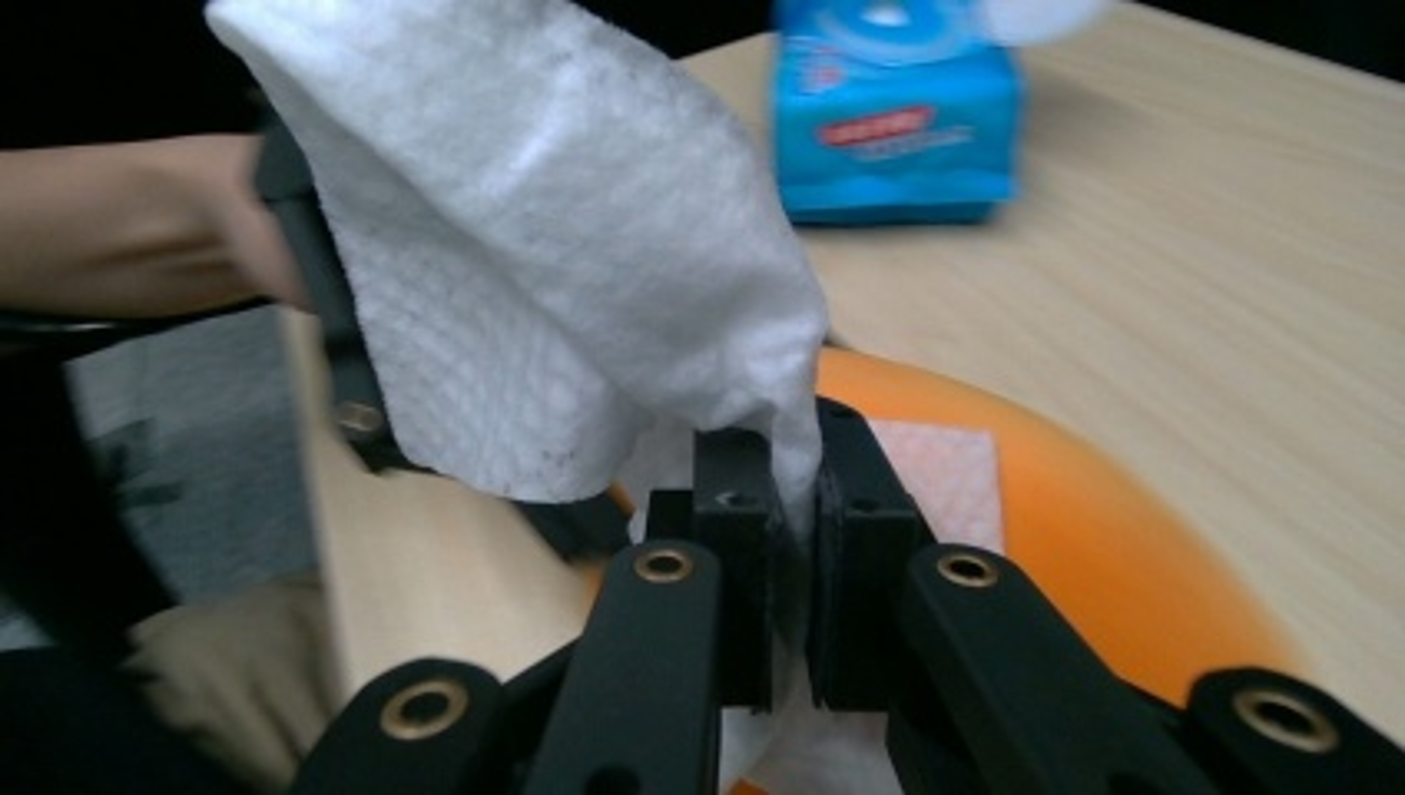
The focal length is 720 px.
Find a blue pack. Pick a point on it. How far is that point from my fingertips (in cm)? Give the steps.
Where the fingertips would meet: pixel (759, 439), depth ~ 11.2 cm
Blue pack: pixel (899, 91), depth ~ 31.9 cm
Ahead = object depth - fingertip depth = 31.9 - 11.2 = 20.7 cm
Right of the fingertips ~ 7.9 cm
Down from the fingertips ~ -14.3 cm
Total distance = sqrt(ahead**2 + right**2 + down**2) = sqrt(20.7**2 + 7.9**2 + (-14.3)**2) = 26.4 cm
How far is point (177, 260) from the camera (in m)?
0.24
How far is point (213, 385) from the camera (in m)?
1.32
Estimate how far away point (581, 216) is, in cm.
7.6
